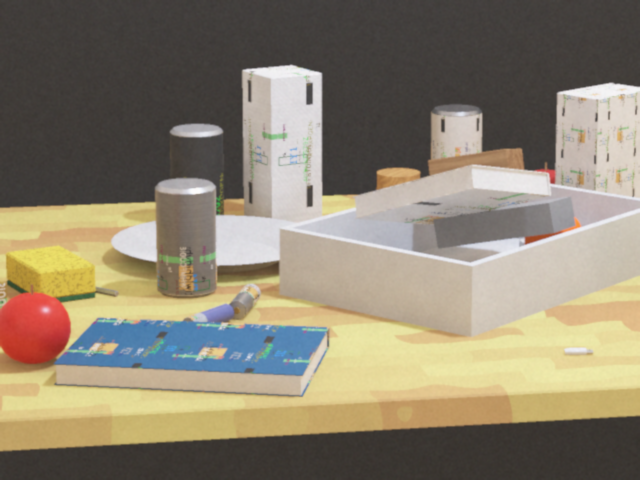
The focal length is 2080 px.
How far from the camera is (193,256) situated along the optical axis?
226.1 centimetres

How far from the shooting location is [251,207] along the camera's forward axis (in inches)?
102.71

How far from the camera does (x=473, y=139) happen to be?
2713 mm

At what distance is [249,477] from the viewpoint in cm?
297.1

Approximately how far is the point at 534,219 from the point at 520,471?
2.719 ft

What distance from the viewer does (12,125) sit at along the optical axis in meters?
2.799

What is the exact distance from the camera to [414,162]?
2.903m

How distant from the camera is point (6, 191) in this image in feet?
9.246

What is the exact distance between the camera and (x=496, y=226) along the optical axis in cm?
231.7

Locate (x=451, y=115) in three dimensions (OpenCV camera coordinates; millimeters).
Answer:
(170, -161, 2700)

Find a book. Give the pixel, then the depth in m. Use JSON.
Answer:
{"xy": [194, 357], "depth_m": 1.987}

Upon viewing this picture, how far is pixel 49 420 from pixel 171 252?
0.417m

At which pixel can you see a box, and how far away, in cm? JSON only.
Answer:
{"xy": [599, 139], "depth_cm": 247.4}

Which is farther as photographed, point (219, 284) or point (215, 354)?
point (219, 284)

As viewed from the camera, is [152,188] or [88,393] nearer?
[88,393]

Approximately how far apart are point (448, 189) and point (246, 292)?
241mm

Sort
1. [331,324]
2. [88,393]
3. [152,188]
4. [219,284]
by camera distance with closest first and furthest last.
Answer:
1. [88,393]
2. [331,324]
3. [219,284]
4. [152,188]

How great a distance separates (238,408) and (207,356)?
0.098 metres

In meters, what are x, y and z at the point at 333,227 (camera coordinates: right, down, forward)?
(0.015, -0.014, 2.332)
